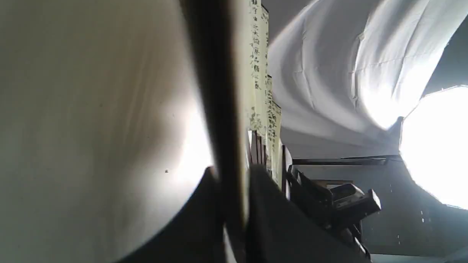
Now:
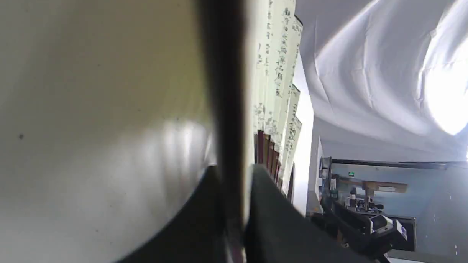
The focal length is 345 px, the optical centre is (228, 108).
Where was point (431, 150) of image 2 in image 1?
[369, 145]
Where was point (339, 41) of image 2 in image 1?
[279, 45]
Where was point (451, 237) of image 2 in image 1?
[393, 227]
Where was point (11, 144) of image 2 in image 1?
out of view
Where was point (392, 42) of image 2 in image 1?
[327, 45]
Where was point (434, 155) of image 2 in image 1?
[372, 150]
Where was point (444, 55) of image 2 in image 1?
[373, 56]
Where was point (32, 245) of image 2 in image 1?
out of view
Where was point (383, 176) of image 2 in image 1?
[330, 174]
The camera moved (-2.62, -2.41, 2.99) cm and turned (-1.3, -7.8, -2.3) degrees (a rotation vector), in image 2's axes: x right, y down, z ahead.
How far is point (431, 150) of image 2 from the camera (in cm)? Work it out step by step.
Same point in image 1: (369, 145)
Lens distortion: small
With the camera's turn undone = (369, 145) rotated by (1.3, 7.8, 2.3) degrees = (425, 146)
Disparity in x = 425 − 431 = -6 px, too small to triangulate
Depth ≈ 279.5 cm
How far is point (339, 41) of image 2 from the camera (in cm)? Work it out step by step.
Same point in image 1: (279, 45)
Lens distortion: small
With the camera's turn undone = (279, 45) rotated by (1.3, 7.8, 2.3) degrees = (331, 38)
Disparity in x = 331 − 339 = -8 px, too small to triangulate
Depth ≈ 170.3 cm
